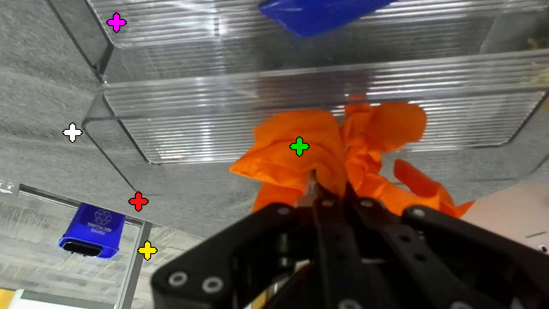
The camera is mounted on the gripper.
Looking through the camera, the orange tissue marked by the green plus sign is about 15.6 cm away.
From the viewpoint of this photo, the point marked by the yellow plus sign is 223.4 cm away.
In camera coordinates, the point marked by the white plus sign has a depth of 31.1 cm.
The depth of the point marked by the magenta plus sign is 18.4 cm.
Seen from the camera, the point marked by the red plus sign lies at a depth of 41.9 cm.
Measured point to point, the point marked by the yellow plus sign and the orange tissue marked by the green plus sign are 236.9 cm apart.
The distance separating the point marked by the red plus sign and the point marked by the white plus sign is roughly 13.7 cm.
